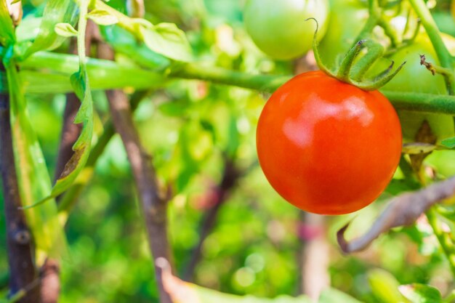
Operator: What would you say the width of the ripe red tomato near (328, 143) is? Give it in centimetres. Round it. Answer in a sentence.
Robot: For the ripe red tomato near (328, 143), the width is 6 cm.
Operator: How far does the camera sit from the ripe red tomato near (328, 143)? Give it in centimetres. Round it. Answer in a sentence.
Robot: The ripe red tomato near (328, 143) has a depth from the camera of 33 cm.
